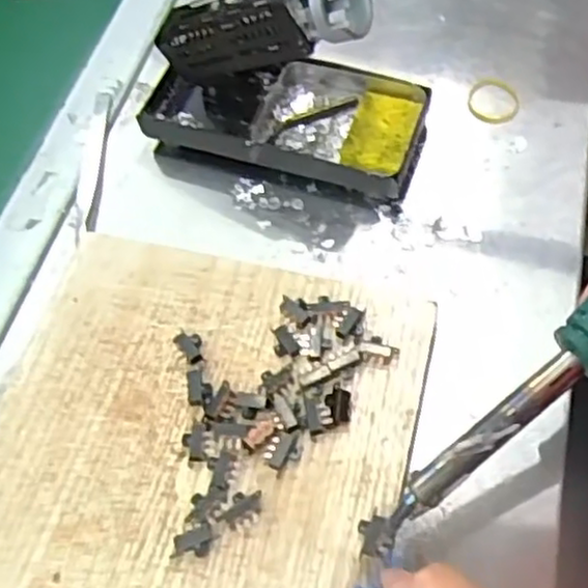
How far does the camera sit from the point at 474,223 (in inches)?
16.69

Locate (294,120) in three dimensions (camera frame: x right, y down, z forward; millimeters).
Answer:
(0, -107, 456)

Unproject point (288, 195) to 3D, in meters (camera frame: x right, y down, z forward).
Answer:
(-0.003, -0.060, 0.455)

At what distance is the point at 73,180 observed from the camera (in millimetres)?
470

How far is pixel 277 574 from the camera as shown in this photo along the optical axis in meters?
0.330

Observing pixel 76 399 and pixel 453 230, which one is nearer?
pixel 76 399

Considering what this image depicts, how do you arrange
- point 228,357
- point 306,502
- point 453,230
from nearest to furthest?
point 306,502 < point 228,357 < point 453,230

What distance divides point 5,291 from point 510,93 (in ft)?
1.076

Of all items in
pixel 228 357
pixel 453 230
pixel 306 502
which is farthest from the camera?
pixel 453 230

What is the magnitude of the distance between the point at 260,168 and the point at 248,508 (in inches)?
8.04

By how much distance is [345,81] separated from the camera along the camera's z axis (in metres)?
0.468

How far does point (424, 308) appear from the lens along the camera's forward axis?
0.385 meters

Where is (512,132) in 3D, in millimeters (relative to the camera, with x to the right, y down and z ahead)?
(135, -100, 454)

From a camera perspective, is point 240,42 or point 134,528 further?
point 240,42

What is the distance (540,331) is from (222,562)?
196 millimetres

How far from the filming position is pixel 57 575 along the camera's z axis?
1.106 ft

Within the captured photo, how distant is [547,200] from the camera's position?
431mm

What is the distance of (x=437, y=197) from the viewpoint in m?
0.436

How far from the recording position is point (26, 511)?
352 mm

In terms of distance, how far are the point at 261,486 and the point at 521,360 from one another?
0.502ft

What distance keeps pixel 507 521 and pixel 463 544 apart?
0.077 feet

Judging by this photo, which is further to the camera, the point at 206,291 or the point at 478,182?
the point at 478,182

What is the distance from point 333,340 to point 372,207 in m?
0.102
